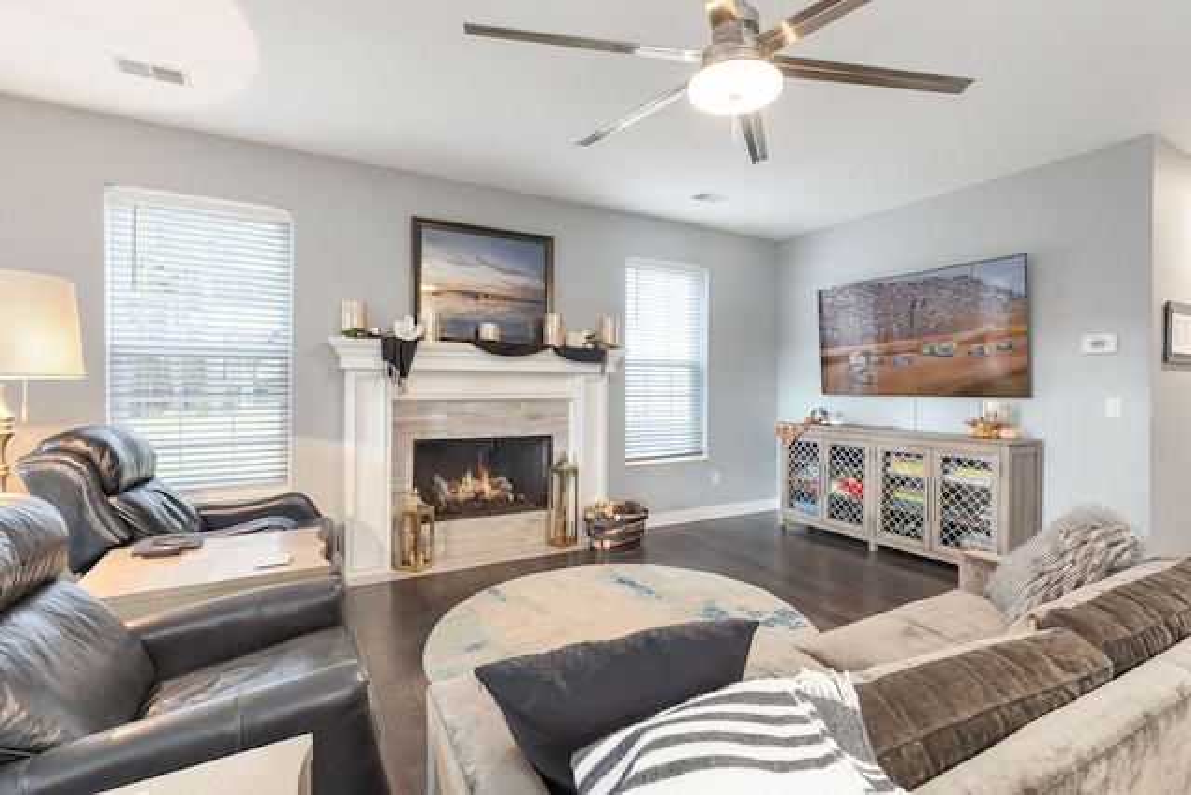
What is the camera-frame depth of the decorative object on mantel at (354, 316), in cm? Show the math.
Edges: (354, 299), (354, 337)
True span across the view ~ 24.6 cm
Span in pixels = 337 - 299 = 38 px
Focal length ~ 560 px
Depth = focal length * true span / span in pixels = 560 * 24.6 / 38 = 362.5 cm
